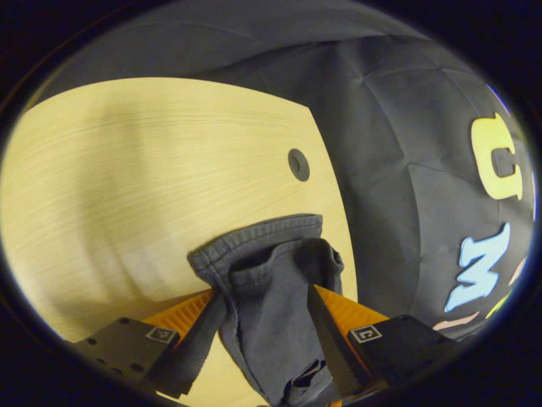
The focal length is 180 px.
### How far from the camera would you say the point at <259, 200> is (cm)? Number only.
22.7

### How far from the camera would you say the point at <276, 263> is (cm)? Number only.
20.1

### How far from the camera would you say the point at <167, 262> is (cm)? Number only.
12.6

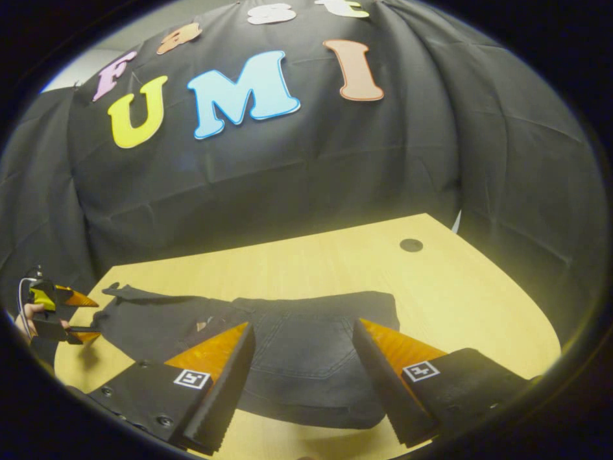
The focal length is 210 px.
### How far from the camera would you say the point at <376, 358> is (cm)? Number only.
8.7

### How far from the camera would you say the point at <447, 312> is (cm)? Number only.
23.9

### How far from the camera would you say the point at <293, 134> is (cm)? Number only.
53.7

